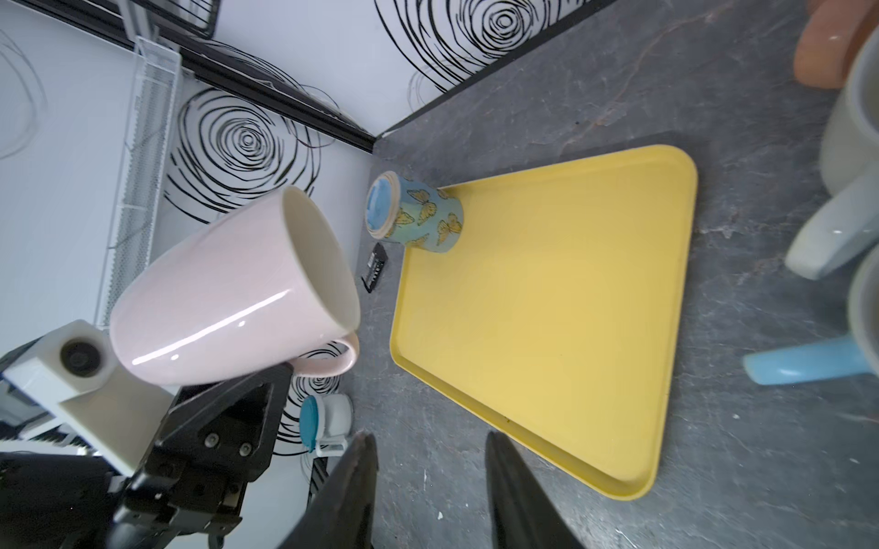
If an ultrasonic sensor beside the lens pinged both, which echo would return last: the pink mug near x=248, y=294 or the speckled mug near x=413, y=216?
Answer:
the speckled mug
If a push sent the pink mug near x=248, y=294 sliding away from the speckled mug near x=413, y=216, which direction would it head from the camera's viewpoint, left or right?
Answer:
left
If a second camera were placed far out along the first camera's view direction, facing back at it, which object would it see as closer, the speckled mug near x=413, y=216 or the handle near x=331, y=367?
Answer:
the speckled mug
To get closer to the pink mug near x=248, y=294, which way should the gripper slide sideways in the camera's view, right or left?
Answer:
left
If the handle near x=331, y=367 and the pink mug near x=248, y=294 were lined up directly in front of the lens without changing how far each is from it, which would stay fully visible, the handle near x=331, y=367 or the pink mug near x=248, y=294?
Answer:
the pink mug
